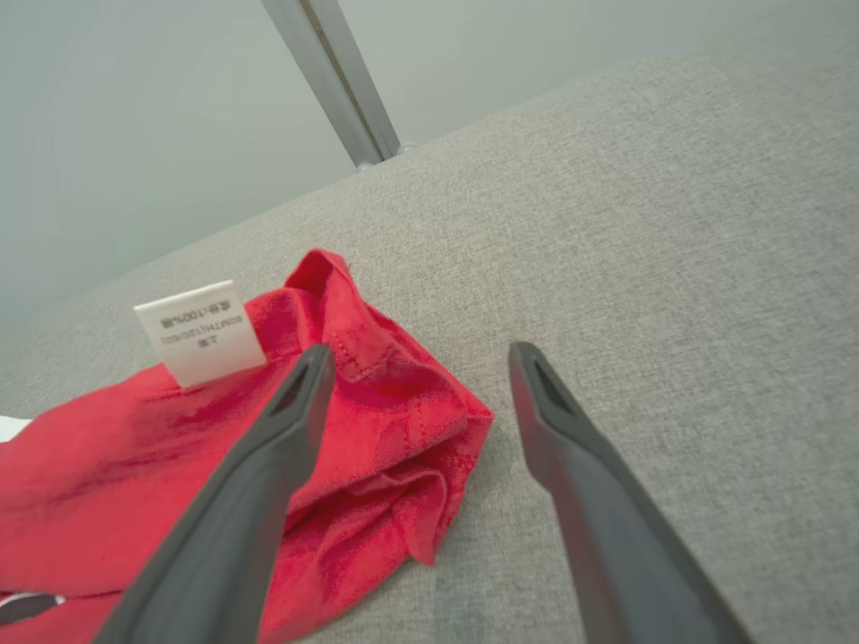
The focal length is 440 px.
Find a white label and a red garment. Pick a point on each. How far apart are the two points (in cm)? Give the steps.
White label: at (199, 325), depth ≈ 12.3 cm
Red garment: at (39, 524), depth ≈ 15.3 cm
Offset across the image ≈ 10.2 cm
Depth offset = 15.3 − 12.3 = 3.0 cm
Distance = √(offset across the image² + depth offset²) = √(10.2² + 3.0²) = 10.6 cm
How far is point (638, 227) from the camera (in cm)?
18.8
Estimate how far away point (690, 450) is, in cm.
12.8
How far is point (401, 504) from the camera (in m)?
0.136
